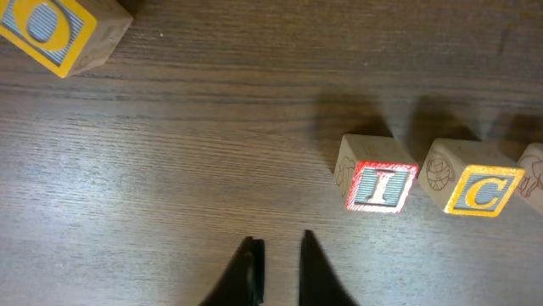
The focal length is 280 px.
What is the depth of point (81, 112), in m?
0.149
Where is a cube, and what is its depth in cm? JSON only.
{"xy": [376, 166], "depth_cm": 13.0}
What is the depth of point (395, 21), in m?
0.128
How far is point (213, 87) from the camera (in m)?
0.143
